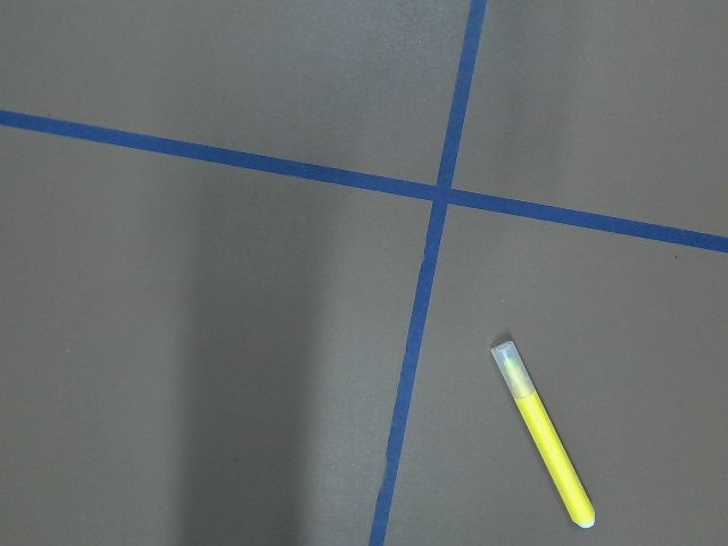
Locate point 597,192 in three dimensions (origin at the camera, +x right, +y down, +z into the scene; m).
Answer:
(0.154, -0.052, 0.347)

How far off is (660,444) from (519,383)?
108 millimetres

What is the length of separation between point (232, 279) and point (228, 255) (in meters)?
0.016

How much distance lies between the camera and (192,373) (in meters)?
0.359

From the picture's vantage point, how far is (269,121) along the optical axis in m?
0.348

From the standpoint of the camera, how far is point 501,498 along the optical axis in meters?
0.360

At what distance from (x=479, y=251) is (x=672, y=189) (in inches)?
5.25

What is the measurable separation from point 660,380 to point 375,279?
20.4 centimetres

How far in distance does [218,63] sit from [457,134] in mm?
165

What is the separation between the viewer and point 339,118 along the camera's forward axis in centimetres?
34.7

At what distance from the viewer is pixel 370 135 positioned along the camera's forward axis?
347mm

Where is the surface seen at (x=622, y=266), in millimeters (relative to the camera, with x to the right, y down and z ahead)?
(172, -3, 349)

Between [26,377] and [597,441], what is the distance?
1.294ft

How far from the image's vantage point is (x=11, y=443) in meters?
0.364

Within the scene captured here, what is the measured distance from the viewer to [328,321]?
35.5cm

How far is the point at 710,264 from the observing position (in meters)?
0.348

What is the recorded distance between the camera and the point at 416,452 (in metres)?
0.359

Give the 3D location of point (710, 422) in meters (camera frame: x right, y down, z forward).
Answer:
(0.235, 0.103, 0.355)
